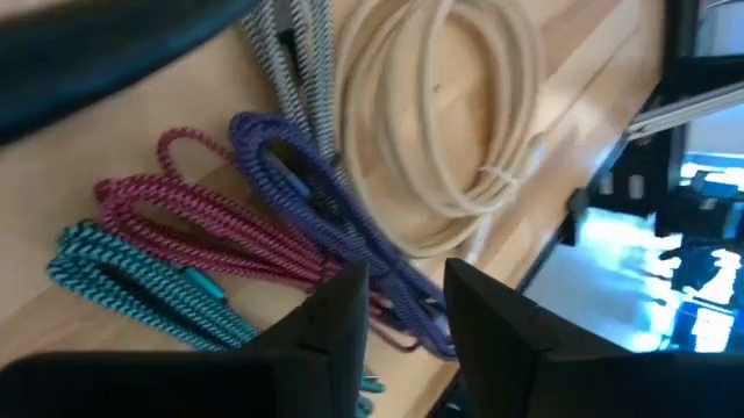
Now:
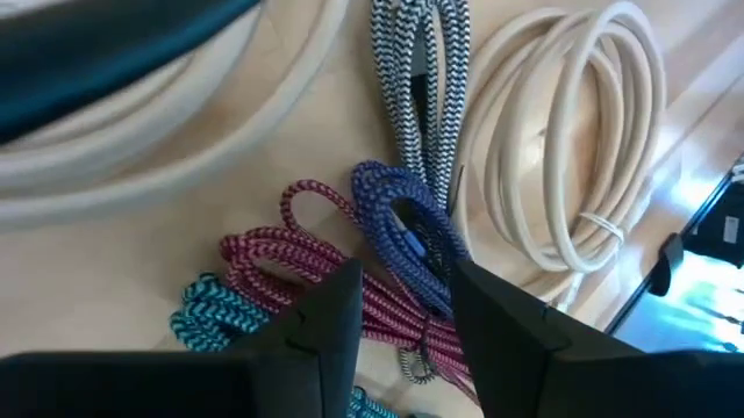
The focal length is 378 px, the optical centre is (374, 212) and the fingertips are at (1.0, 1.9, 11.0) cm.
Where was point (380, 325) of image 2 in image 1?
[277, 269]
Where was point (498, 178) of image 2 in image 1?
[385, 136]
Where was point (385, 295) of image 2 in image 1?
[278, 239]
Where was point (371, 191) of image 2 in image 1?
[252, 140]
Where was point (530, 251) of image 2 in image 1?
[430, 203]
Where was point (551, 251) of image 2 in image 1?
[448, 199]
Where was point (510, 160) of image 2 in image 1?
[394, 121]
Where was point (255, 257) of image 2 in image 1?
[132, 201]
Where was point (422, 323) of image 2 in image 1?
[320, 265]
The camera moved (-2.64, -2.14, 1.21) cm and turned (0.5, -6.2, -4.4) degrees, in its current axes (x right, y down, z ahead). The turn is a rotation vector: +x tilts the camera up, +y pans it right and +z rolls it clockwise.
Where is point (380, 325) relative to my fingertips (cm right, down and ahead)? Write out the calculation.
In image 1: (277, 269)
Lens distortion: small
Corrected for the turn = (277, 269) rotated by (-0.5, 6.2, 4.4) degrees = (315, 265)
Shift in x = 315 - 380 = -65 px
Pixels from centre = 315 - 374 = -59 px
Depth = (focal length · move right - pixels from centre · move ahead) / shift = (378 · (-2.64) - (-59) · 1.21) / (-65) = (-997.92 - (-71.39)) / (-65) = -926.53 / (-65) = 14.3 cm
Right of the camera = (x - centre x) · depth / focal length = (380 - 374) · 14.3 / 378 = 0.2 cm
Down from the camera = (y - centre y) · depth / focal length = (325 - 212) · 14.3 / 378 = 4.3 cm
Offset = (right, down, depth) - fingertips = (0.2, 4.3, 14.3) - (1.0, 1.9, 11.0) = (-0.8, 2.4, 3.3) cm
Between the fingers? no
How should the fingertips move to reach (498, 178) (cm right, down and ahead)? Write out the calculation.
In image 1: (385, 136)
Lens distortion: small
Corrected for the turn = (385, 136) rotated by (-0.5, 6.2, 4.4) degrees = (432, 141)
Shift in x = 432 - 498 = -66 px
Pixels from centre = 432 - 374 = 58 px
Depth = (focal length · move right - pixels from centre · move ahead) / shift = (378 · (-2.64) - 58 · 1.21) / (-66) = (-997.92 - 70.18) / (-66) = -1068.1 / (-66) = 16.2 cm
Right of the camera = (x - centre x) · depth / focal length = (498 - 374) · 16.2 / 378 = 5.3 cm
Down from the camera = (y - centre y) · depth / focal length = (178 - 212) · 16.2 / 378 = -1.5 cm
Offset = (right, down, depth) - fingertips = (5.3, -1.5, 16.2) - (1.0, 1.9, 11.0) = (4.3, -3.4, 5.2) cm
Between the fingers? no
